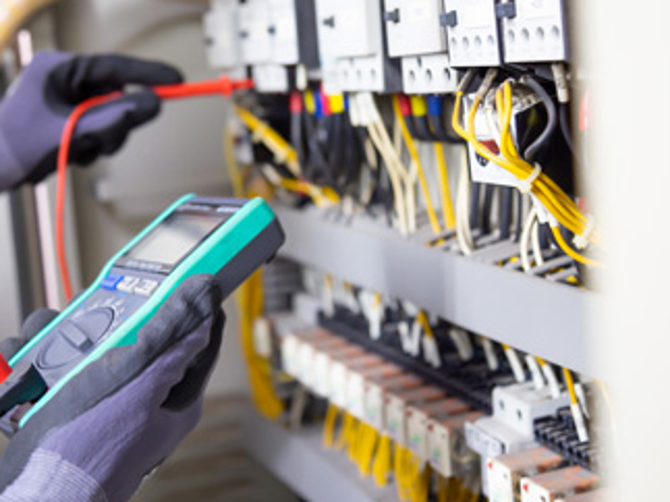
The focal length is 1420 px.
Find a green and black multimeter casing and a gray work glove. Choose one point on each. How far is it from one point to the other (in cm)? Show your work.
Green and black multimeter casing: at (152, 283), depth ≈ 81.9 cm
Gray work glove: at (38, 129), depth ≈ 106.6 cm
Offset in the image plane ≈ 14.2 cm
Depth offset = 106.6 - 81.9 = 24.7 cm
Total distance = sqrt(offset in the image plane^2 + depth offset^2) = sqrt(14.2^2 + 24.7^2) = 28.5 cm
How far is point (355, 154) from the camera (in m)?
1.066
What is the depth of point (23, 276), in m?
1.228
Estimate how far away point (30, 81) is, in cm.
107.2
